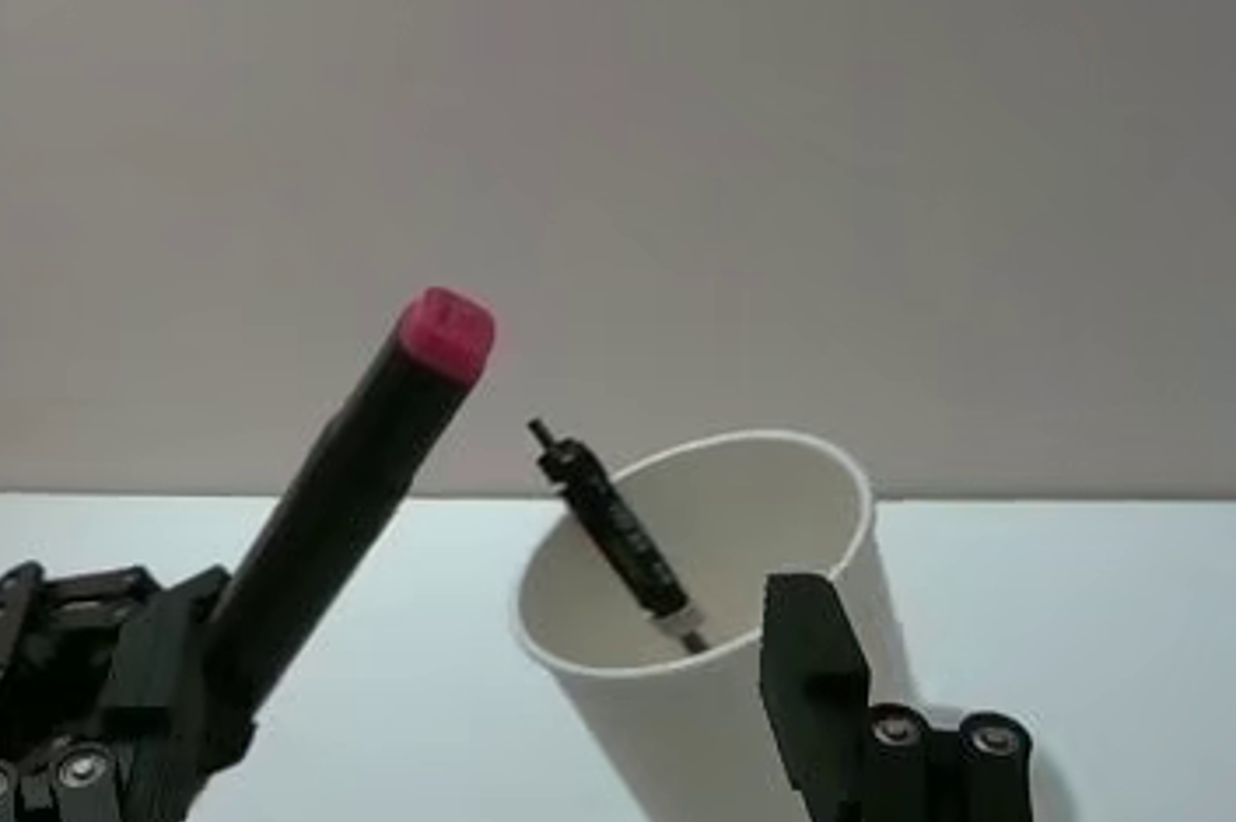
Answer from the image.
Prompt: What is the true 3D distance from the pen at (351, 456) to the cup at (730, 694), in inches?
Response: 5.0 inches

